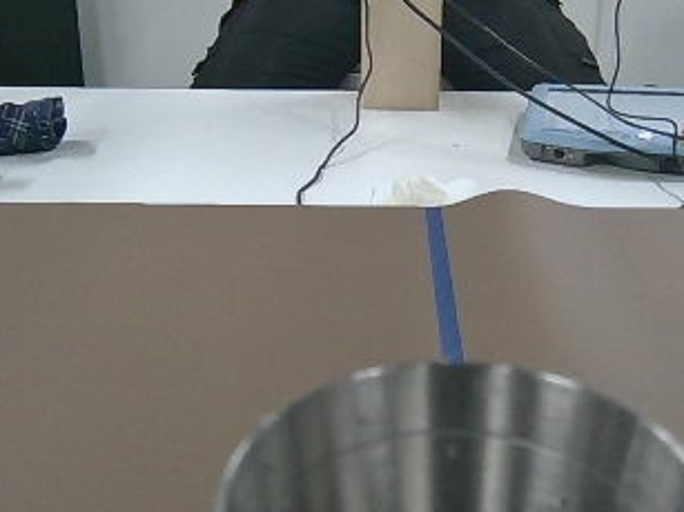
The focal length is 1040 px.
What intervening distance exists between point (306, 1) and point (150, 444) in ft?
3.866

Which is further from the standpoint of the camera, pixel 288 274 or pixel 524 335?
pixel 288 274

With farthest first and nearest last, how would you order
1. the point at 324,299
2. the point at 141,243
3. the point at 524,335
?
1. the point at 141,243
2. the point at 324,299
3. the point at 524,335

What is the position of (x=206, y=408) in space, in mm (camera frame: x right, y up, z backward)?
(-58, -65, -442)

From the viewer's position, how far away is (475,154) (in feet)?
3.542

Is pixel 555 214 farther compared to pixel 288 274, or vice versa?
pixel 555 214

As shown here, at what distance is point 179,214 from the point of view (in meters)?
0.650

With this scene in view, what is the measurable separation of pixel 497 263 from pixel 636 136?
518 mm

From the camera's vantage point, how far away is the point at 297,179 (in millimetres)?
1018

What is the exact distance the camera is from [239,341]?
0.496m

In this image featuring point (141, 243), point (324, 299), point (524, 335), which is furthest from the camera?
point (141, 243)

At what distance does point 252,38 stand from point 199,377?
1.081 metres

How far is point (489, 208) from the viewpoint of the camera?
2.124ft

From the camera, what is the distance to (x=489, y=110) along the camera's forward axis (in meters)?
1.240

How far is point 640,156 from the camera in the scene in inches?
39.90

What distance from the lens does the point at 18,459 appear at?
1.343 ft

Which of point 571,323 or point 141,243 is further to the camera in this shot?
point 141,243

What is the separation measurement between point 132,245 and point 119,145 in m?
0.543

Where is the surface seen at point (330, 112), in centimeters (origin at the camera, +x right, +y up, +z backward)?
(-1.3, 17.2, -123.5)

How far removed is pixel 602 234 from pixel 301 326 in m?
0.208

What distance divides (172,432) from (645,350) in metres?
0.220

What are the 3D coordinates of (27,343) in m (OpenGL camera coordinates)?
(-0.149, -0.042, -0.495)

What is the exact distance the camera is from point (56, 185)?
99.9 cm
